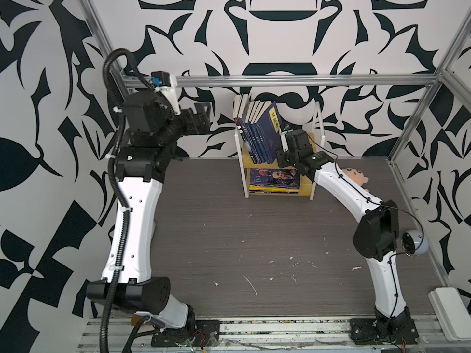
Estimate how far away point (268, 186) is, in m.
1.028
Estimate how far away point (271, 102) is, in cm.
88.3
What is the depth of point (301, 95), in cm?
103.4
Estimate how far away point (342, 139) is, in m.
1.217
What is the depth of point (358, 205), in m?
0.580
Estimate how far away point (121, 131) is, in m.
0.469
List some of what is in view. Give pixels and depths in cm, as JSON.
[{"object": "purple book orange calligraphy", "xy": [241, 123], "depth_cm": 80.4}]
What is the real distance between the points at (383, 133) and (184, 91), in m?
0.920
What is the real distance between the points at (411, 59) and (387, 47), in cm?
11.2
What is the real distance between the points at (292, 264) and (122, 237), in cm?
62.3
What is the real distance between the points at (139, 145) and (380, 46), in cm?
87.3
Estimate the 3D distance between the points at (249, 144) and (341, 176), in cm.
36.0
